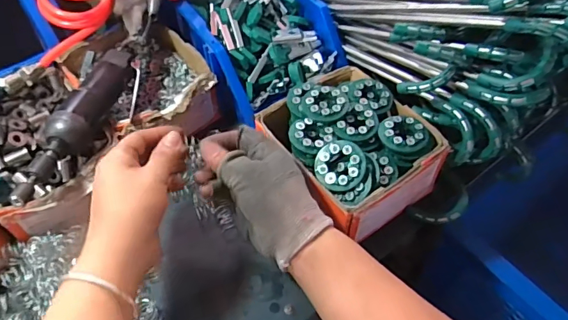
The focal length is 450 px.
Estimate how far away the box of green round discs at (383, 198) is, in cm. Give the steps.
Edge pixels: (316, 80), (416, 202)
Physical size ≈ 16.4 cm
Apparent size = √((416 − 316)² + (202 − 80)²) = 158 px
Depth = focal length × physical size / apparent size = 450 × 16.4 / 158 = 46.7 cm
